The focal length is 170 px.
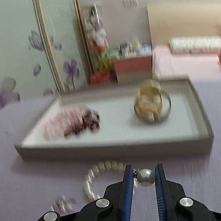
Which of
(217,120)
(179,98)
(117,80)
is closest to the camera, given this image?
(217,120)

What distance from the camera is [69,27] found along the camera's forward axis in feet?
6.09

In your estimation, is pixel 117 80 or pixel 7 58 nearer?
pixel 7 58

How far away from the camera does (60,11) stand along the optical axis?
166.5 cm

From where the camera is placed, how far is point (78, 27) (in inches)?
81.43

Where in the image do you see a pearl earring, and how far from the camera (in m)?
[146,178], 0.113 m

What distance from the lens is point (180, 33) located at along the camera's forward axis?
1.84 m

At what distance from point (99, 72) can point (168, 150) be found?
2082mm

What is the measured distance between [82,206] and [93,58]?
222.4 cm

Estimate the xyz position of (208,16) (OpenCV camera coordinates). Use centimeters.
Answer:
(112.3, -120.1, 162.9)

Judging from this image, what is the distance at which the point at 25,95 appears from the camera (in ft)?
4.07

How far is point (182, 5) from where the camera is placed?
5.491ft

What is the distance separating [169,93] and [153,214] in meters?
0.27

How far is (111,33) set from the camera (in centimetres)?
213.3

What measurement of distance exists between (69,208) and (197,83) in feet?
1.27

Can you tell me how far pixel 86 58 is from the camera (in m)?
2.31

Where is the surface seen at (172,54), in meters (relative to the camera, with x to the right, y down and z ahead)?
(0.635, -0.610, 1.670)
